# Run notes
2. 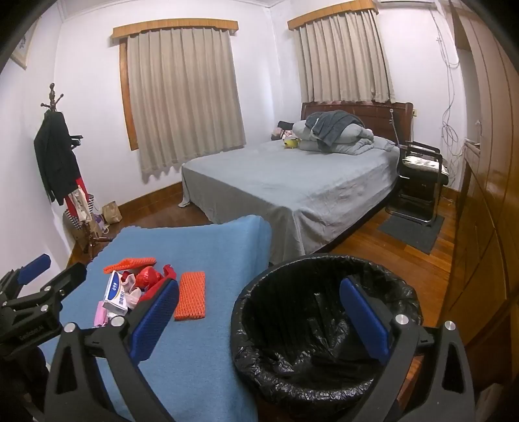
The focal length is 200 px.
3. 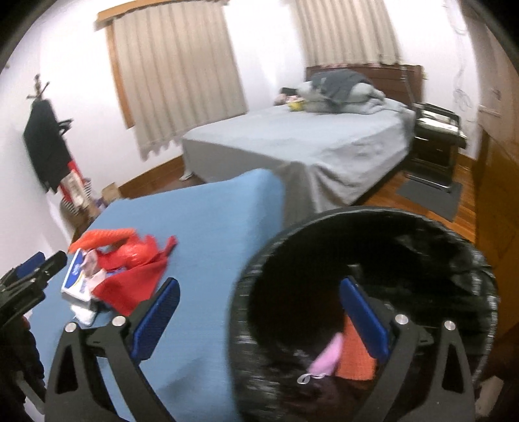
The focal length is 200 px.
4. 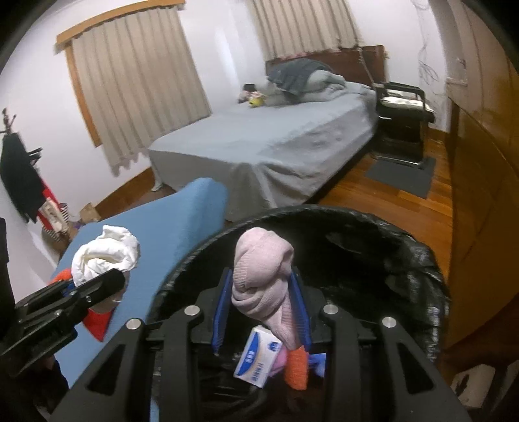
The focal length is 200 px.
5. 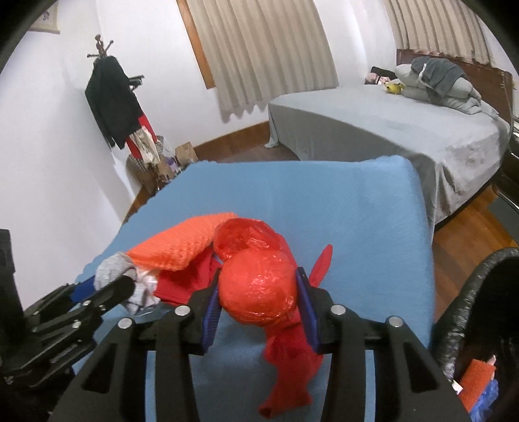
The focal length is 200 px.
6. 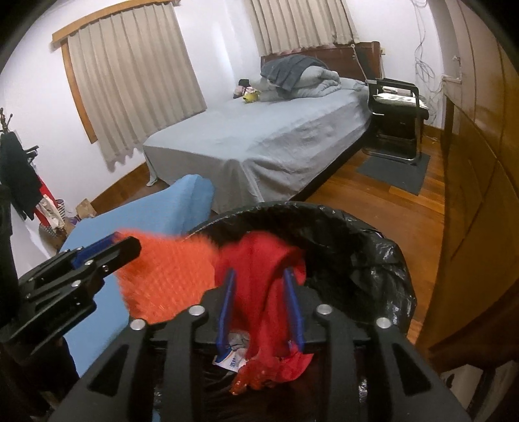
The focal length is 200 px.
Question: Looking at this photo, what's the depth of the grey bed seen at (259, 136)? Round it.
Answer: 78 centimetres.

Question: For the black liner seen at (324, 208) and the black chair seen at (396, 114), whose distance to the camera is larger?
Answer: The black chair.

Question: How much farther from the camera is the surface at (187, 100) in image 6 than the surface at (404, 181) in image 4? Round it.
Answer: 120 centimetres.

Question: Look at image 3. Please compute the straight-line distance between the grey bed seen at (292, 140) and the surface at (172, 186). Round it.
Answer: 160 centimetres.

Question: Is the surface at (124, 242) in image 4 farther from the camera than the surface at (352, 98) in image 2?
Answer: No.

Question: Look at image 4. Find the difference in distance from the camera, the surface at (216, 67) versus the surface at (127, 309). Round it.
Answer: 209 centimetres.

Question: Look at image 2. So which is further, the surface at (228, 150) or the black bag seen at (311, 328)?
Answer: The surface at (228, 150).

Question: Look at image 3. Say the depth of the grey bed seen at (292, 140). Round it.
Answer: 84 centimetres.

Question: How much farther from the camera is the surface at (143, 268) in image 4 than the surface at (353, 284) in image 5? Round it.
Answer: 13 centimetres.

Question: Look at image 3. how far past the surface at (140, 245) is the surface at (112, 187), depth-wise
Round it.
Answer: 163 centimetres.

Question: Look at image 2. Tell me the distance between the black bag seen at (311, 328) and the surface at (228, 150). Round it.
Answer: 280 centimetres.

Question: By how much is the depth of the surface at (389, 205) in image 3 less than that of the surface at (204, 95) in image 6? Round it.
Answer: 140 centimetres.

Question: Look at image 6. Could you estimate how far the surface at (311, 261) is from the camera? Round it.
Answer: 31 centimetres.

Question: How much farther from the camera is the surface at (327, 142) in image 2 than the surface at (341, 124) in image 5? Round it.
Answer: 78 centimetres.

